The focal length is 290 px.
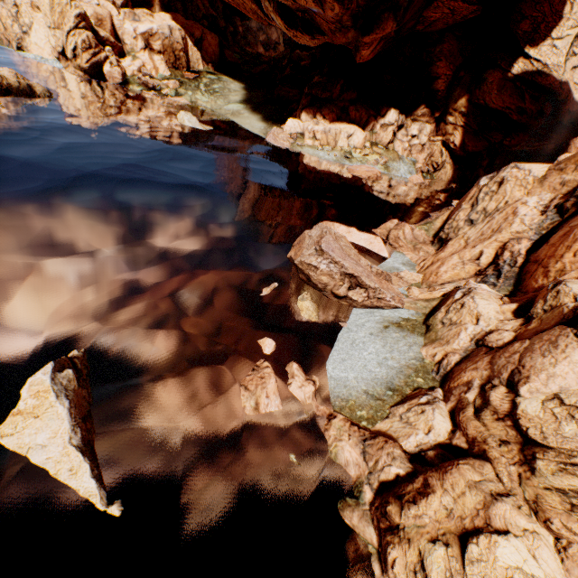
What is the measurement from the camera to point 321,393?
8.96 meters

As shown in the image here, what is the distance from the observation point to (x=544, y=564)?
488 cm

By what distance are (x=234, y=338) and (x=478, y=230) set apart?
1360cm

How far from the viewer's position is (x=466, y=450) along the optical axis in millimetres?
6945

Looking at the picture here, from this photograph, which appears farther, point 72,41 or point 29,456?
point 72,41

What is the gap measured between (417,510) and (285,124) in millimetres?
40825

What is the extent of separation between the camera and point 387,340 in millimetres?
10945

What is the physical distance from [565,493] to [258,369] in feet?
23.0

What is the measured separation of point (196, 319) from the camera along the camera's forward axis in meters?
10.1

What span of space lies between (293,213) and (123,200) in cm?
1002

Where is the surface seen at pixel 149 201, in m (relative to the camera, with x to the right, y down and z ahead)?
(-7.64, -4.77, 15.83)

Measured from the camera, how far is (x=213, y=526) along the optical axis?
19.1 feet

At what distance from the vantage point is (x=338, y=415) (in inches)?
329

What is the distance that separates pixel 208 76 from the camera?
155 ft

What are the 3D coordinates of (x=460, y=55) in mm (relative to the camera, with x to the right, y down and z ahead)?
(21818, -29763, 36844)

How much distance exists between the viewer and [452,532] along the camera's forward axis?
17.3ft

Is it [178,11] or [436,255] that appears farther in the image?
[178,11]

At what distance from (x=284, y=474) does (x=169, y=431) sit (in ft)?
9.72

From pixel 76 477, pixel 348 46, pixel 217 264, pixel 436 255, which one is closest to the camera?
pixel 76 477

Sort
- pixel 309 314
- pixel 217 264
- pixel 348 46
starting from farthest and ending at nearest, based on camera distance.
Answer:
1. pixel 348 46
2. pixel 217 264
3. pixel 309 314

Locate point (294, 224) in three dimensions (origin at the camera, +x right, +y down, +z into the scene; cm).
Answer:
(37, -406, 1816)

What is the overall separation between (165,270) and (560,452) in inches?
492
